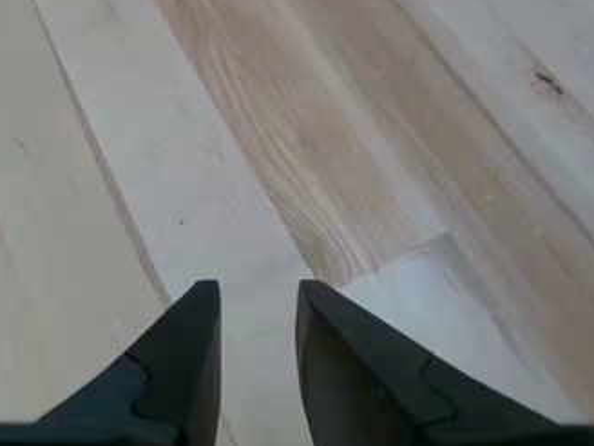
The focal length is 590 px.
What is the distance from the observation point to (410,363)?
76 millimetres

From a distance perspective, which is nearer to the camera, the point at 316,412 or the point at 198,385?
the point at 198,385

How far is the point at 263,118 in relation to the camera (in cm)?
20.6

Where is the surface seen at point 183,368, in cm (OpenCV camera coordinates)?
(-1.4, 1.8, 7.0)

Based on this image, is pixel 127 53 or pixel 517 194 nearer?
pixel 517 194

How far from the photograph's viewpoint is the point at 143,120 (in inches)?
8.13

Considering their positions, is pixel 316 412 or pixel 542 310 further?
pixel 542 310

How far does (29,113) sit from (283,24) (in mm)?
101

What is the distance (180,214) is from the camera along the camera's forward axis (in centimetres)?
19.3

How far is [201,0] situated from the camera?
22.6 cm

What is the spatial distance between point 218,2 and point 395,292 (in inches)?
5.09

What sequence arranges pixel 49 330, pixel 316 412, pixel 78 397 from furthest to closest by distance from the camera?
1. pixel 49 330
2. pixel 316 412
3. pixel 78 397

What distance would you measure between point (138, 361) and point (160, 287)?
4.53 inches

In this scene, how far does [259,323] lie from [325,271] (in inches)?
1.02

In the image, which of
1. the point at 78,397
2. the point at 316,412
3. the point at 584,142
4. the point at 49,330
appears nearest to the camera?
the point at 78,397

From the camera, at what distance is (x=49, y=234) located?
190 mm

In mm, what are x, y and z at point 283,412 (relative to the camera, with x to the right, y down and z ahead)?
(-4, 54, 171)

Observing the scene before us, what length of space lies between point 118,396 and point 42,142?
0.166 meters

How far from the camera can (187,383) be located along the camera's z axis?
0.067 m

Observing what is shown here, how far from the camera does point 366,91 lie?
0.210 metres

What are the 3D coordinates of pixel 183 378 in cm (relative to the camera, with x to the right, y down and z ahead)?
(-1.3, 1.8, 6.8)

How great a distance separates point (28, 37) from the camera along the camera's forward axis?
0.221 meters

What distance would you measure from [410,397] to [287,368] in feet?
0.366
